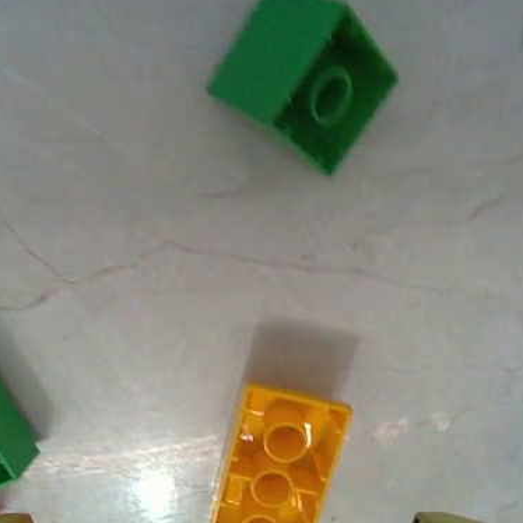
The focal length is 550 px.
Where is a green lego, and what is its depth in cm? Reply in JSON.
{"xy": [305, 70], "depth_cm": 12.6}
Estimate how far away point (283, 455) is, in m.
0.165
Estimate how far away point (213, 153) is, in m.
0.162
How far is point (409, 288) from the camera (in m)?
0.169
